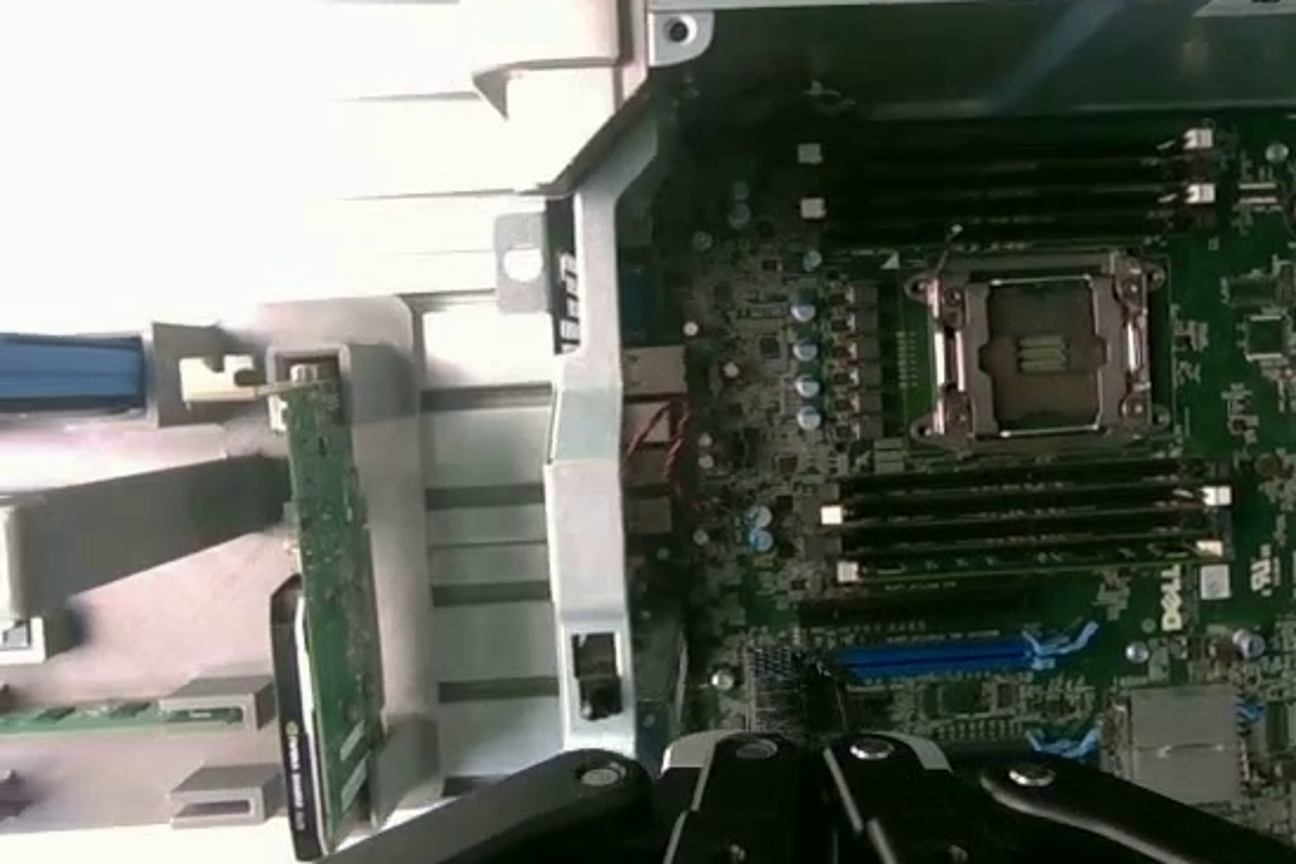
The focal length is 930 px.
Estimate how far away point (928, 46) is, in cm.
28.1
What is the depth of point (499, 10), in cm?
20.6
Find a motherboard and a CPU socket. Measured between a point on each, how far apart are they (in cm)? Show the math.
Motherboard: at (1004, 466), depth ≈ 36.1 cm
CPU socket: at (1042, 336), depth ≈ 36.1 cm
Offset across the image ≈ 5.3 cm
Depth offset = 36.1 - 36.1 = 0.0 cm
Distance = √(offset across the image² + depth offset²) = √(5.3² + 0.0²) = 5.3 cm
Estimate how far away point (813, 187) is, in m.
0.35
